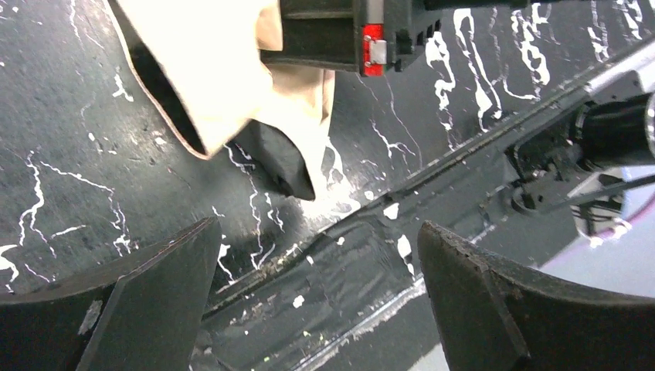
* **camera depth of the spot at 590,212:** 327 millimeters.
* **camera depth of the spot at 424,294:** 258 millimeters.
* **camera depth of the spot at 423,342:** 258 millimeters.
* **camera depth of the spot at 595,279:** 331 millimeters.
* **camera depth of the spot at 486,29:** 283 millimeters.
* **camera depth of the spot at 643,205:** 352 millimeters.
